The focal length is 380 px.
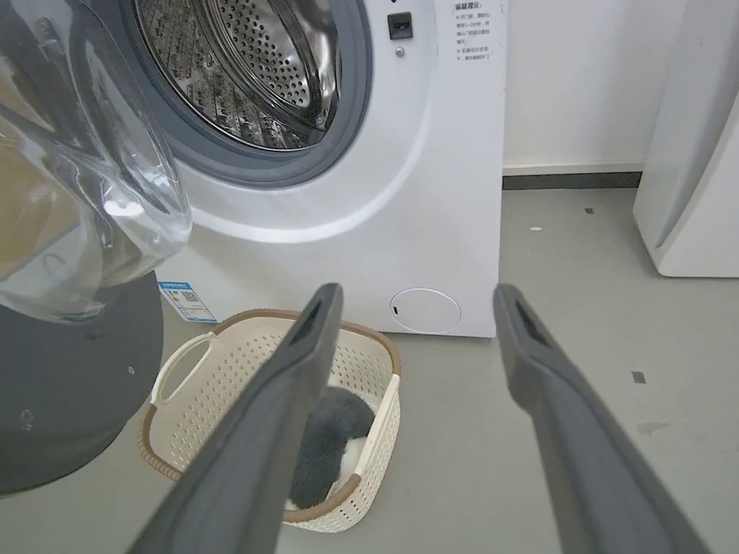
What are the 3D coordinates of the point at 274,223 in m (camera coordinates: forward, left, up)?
(0.559, 0.135, 0.077)

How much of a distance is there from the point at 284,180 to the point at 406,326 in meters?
0.297

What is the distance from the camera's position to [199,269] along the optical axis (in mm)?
653

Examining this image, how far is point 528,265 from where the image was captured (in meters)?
0.749

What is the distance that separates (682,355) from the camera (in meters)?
0.531

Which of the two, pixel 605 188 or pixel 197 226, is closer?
pixel 197 226

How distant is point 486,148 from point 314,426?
0.366 meters

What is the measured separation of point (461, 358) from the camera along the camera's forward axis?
2.043 ft

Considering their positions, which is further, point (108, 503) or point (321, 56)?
point (321, 56)

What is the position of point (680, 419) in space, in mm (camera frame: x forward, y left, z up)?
(468, -426, -197)

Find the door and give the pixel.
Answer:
(20,385)

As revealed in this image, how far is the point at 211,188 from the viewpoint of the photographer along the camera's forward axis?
0.547 metres

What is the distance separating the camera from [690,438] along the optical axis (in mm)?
448

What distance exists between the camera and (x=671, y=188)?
1.866ft

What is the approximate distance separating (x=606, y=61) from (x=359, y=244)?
0.641m

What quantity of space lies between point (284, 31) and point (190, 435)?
69.9 centimetres

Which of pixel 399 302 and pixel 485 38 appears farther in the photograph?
pixel 399 302

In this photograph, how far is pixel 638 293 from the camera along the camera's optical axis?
2.086ft
